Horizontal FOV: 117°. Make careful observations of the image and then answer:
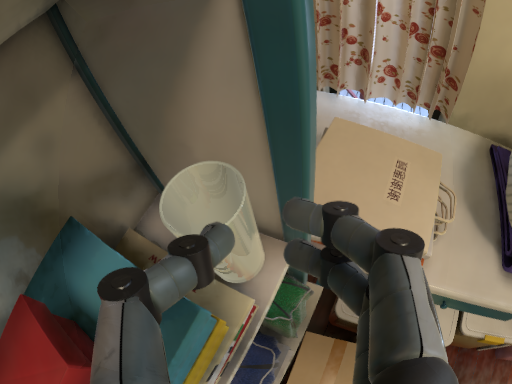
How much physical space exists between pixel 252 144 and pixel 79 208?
25.4 centimetres

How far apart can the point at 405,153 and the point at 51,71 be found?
66.3 centimetres

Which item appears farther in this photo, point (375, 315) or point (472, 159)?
point (472, 159)

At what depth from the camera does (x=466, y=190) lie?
0.545m

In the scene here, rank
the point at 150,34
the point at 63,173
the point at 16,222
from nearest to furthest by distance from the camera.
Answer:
the point at 150,34
the point at 16,222
the point at 63,173

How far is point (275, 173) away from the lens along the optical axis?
0.720 ft

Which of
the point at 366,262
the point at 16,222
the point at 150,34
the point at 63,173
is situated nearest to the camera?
the point at 366,262

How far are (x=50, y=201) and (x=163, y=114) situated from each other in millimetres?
185

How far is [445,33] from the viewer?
47.1 cm

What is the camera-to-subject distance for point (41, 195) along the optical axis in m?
0.225

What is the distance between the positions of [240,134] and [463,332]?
103.7 centimetres

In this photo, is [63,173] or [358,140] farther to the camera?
[358,140]

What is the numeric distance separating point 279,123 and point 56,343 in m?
0.196

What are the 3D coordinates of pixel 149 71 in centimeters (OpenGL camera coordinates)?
(-9.2, 10.5, -18.8)

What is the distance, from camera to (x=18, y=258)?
20.2 cm

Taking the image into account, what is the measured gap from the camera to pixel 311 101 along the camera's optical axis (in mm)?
150

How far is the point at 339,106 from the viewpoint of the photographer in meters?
0.817

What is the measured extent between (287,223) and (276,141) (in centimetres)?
8.6

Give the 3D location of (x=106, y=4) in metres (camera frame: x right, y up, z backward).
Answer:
(-0.120, 0.151, -0.137)

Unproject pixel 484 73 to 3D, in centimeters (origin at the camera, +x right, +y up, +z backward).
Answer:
(77.5, 40.2, -53.2)

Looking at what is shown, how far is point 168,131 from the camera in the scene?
0.255 m

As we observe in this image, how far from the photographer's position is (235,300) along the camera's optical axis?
241 mm

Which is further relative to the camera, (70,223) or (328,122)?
(328,122)
